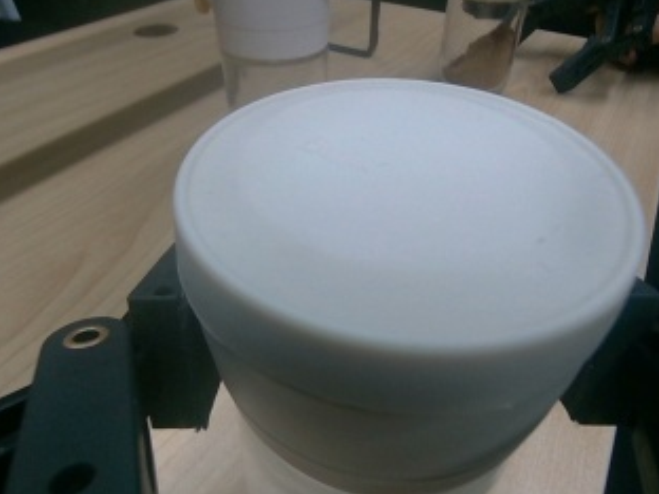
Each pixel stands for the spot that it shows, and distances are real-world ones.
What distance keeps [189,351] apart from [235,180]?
0.029m

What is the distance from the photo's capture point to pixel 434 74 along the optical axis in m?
0.446

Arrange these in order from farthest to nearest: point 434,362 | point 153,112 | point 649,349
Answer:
point 153,112
point 649,349
point 434,362

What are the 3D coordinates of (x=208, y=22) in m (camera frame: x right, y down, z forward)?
(-0.150, -0.278, 0.565)

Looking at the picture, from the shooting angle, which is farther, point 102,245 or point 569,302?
point 102,245

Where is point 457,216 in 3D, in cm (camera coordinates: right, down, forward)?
(1.8, -0.4, 6.4)

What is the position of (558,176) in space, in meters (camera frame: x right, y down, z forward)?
(0.035, -0.011, 0.070)

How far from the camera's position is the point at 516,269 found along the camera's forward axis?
5.7 cm

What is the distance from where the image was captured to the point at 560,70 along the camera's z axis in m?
0.418

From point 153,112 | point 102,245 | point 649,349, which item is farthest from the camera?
point 153,112

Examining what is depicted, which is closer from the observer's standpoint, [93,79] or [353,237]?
[353,237]

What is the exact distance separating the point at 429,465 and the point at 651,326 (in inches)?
1.77

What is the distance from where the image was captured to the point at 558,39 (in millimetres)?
530

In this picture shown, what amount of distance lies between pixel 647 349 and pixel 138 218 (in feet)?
0.893

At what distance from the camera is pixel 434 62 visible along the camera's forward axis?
1.543ft

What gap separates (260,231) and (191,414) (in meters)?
0.040

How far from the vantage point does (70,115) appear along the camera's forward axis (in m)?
0.383

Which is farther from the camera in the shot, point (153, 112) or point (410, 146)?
point (153, 112)

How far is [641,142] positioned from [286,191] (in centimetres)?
39.4

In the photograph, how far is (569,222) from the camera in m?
0.062

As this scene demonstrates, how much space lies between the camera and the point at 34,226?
27.6 cm

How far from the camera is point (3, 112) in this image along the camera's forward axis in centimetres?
38.5

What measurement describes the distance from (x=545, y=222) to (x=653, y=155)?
14.31 inches
